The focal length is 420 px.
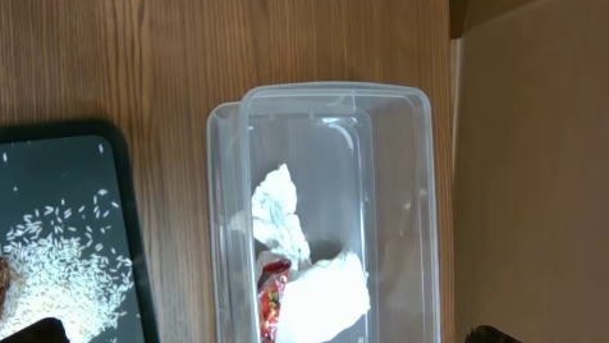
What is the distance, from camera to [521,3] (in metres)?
0.54

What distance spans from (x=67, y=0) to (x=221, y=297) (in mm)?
304

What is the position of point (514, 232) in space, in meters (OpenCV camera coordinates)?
(0.249, 0.073, 0.511)

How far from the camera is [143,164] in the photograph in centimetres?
37.2

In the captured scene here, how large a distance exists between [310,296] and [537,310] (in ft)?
0.87

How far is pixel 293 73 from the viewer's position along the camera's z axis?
0.45 metres

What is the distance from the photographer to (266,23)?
1.431 feet

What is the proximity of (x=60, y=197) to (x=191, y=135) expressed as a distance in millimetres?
128

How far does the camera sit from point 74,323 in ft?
1.11

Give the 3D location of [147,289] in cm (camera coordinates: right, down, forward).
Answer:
(-14.6, 11.0, 36.9)

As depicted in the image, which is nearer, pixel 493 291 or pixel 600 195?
pixel 600 195

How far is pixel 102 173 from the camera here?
13.92 inches

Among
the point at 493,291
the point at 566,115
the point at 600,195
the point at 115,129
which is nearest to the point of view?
the point at 115,129

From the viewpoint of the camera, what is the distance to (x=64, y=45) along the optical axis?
34.5 centimetres

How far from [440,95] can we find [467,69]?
3.28 inches

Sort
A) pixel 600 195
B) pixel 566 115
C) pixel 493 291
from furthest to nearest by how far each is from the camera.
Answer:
1. pixel 493 291
2. pixel 566 115
3. pixel 600 195

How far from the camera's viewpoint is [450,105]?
56.5 centimetres

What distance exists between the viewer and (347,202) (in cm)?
47.4

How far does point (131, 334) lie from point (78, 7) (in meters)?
0.29

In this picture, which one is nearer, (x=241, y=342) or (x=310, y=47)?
(x=241, y=342)

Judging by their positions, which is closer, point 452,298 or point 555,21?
point 555,21

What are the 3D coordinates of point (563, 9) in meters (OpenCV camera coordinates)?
(0.282, -0.176, 0.487)

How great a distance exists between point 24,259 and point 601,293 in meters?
0.53
